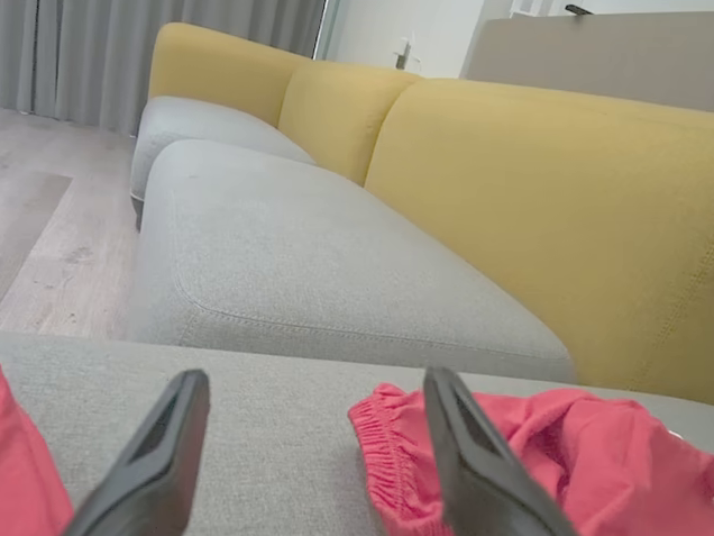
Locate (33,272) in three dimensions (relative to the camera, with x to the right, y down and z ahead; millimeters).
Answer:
(-762, 8, 1243)

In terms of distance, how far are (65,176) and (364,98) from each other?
1198 mm

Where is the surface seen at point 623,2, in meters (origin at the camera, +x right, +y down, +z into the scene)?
(0.745, -0.738, 1.692)

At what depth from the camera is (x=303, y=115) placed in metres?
2.352

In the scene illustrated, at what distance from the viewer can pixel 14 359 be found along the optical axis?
299 millimetres

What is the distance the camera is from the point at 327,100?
2.109 meters

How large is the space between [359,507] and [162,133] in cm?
160.6

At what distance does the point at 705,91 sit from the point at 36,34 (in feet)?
10.606

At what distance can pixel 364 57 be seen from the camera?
9.078 feet

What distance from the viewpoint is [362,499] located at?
0.872 ft

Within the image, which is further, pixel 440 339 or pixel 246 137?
pixel 246 137

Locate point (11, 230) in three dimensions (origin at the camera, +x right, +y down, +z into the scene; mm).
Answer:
(-939, -104, 1442)

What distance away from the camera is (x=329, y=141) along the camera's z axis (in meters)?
1.994

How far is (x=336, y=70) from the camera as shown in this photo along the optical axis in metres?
2.160

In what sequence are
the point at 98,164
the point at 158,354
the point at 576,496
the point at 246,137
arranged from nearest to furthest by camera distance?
1. the point at 576,496
2. the point at 158,354
3. the point at 246,137
4. the point at 98,164

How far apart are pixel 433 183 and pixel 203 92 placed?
1.752 m

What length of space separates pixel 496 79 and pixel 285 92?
1.260m

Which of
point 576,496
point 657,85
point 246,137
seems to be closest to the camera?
point 576,496

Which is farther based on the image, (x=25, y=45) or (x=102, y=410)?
(x=25, y=45)

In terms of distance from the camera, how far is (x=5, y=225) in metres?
1.473

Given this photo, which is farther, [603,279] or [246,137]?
[246,137]

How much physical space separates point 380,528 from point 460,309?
0.489 metres

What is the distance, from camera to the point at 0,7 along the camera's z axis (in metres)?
2.941
